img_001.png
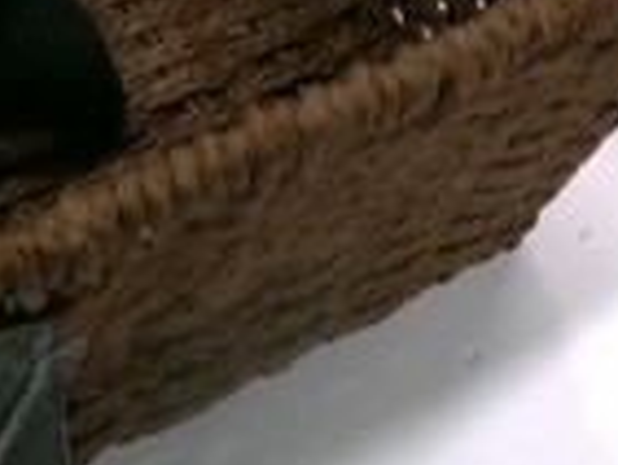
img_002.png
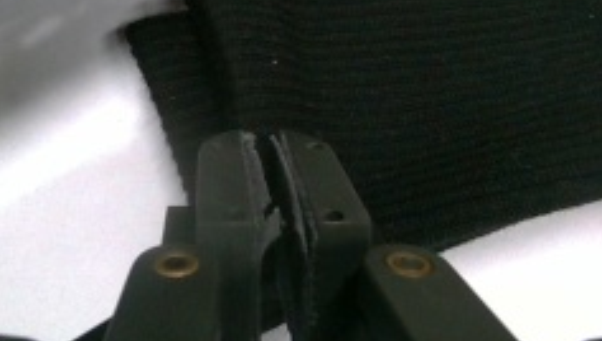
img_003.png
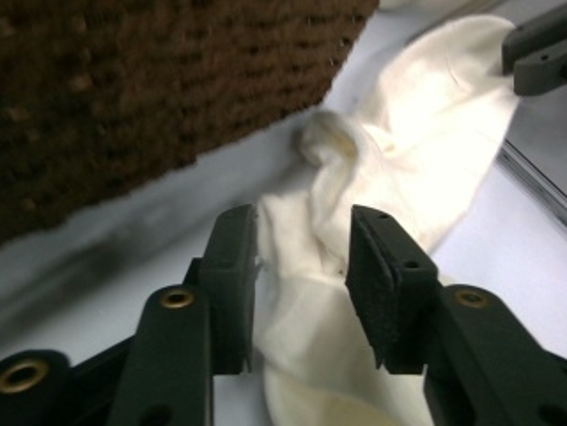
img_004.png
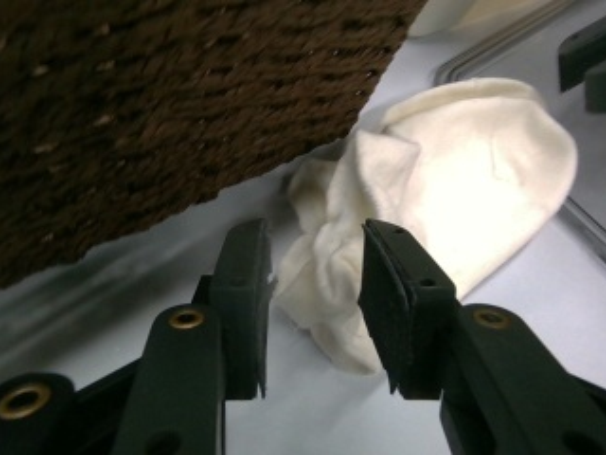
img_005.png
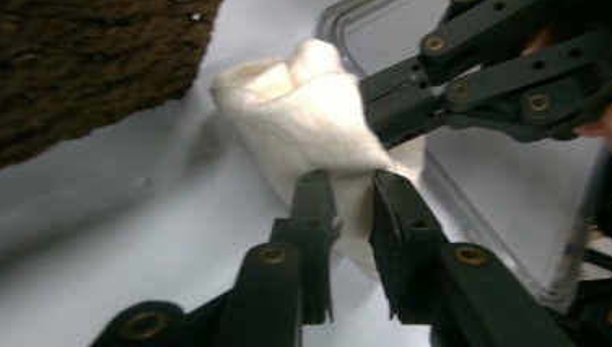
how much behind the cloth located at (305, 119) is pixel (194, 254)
30mm
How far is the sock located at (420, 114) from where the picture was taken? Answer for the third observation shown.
197mm
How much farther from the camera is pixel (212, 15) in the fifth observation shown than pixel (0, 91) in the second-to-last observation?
32mm
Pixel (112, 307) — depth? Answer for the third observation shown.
127mm
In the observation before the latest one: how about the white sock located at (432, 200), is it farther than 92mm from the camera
yep
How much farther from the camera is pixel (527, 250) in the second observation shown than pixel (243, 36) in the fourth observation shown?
42mm
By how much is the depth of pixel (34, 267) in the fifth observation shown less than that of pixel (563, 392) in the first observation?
148mm
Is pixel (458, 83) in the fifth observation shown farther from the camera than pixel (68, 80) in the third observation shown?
yep
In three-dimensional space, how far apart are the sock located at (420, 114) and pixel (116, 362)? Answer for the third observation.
182mm
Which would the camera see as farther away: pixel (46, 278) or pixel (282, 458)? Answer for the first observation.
pixel (282, 458)
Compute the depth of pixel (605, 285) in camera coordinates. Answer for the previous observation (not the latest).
207mm
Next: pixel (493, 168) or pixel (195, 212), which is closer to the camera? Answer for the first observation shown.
pixel (195, 212)
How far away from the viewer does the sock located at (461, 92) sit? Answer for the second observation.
124mm
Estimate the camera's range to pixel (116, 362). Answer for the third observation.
61mm
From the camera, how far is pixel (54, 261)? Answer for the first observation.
110mm
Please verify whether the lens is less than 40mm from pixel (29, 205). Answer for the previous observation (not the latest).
nope
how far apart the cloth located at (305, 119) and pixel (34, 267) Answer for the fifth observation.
83mm
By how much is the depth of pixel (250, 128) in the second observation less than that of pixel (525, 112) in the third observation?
146mm
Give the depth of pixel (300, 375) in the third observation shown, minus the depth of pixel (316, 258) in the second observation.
23mm
